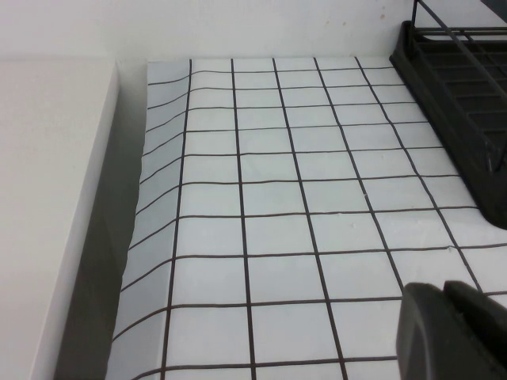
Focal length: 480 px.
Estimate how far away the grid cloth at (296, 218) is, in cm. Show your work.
True size ≈ 27.7 cm
Endpoints: (135, 218), (483, 218)
Size in the image = 483 - 135 = 348 px
Depth = focal length × true size / size in the image = 480 × 27.7 / 348 = 38.2 cm
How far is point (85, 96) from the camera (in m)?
0.49
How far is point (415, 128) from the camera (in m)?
0.48
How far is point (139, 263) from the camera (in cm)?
34.8
